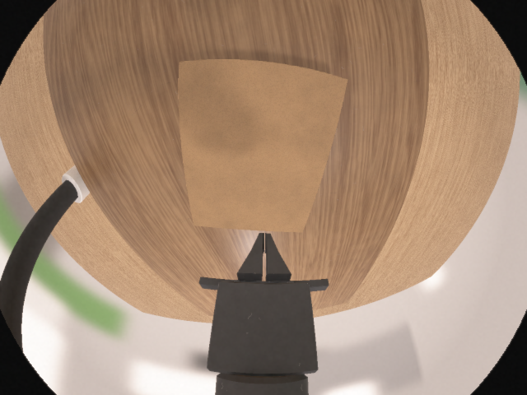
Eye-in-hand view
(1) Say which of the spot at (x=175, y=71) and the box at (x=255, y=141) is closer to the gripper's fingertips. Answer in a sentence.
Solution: The fingertips lie closer to one of the spot at (x=175, y=71) and the box: the box.
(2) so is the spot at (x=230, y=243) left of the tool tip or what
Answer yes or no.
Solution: Yes
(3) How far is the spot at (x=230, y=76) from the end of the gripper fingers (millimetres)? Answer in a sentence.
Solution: The distance separating the spot at (x=230, y=76) from the fingertips is 163 mm.
